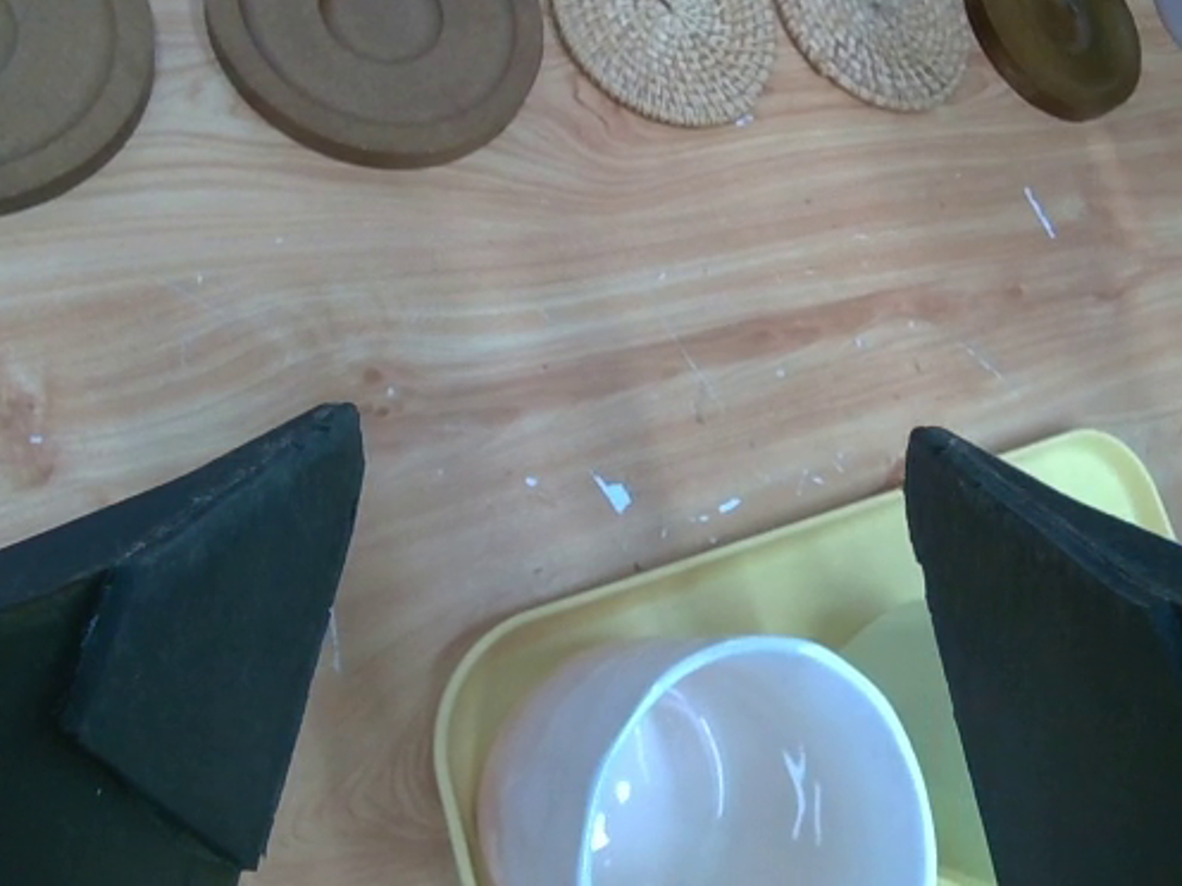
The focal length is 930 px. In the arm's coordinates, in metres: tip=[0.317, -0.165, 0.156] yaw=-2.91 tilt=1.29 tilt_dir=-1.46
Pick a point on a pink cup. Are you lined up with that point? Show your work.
Pink cup: pixel (692, 770)
Going straight down, the gripper lands at: (439, 553)
Offset right in the picture ≈ 0.078 m
Offset up in the picture ≈ -0.057 m
Picture right, in the arm's axes = (cos(yaw), sin(yaw)) = (cos(-2.91), sin(-2.91)) = (-0.973, -0.230)
Picture up, in the arm's axes = (-sin(yaw), cos(yaw)) = (0.230, -0.973)
Move = offset right × picture right + offset up × picture up = 0.078 × (-0.973, -0.230) + (-0.057) × (0.230, -0.973) = (-0.089, 0.038) m
Target = tip + move = (0.317, -0.165) + (-0.089, 0.038) = (0.228, -0.127) m
Length of the move = √((-0.089)² + 0.038²) = 0.097 m
Lined up (within 0.02 m)? 0.097 ≥ 0.02, so no
